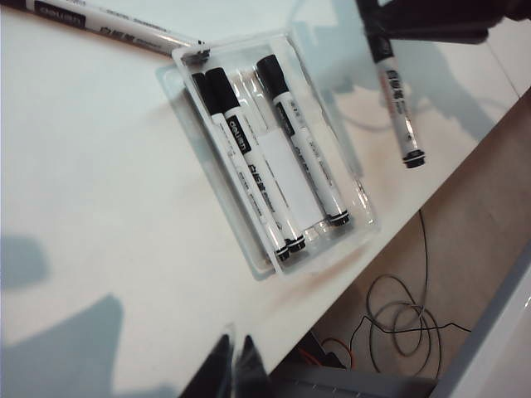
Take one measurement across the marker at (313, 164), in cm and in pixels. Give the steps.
Real span ~ 14.1 cm
Endpoints: (263, 58), (342, 224)
Span in the image = sqrt((342 - 263)**2 + (224 - 58)**2) = 184 px
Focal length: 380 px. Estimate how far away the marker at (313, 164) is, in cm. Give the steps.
Distance = focal length * real span / span in the image = 380 * 14.1 / 184 = 29.1 cm
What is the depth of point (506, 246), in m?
1.658
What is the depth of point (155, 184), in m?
0.244
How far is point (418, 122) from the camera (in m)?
0.382
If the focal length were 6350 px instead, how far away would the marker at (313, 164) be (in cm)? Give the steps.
Distance = focal length * real span / span in the image = 6350 * 14.1 / 184 = 486.6 cm
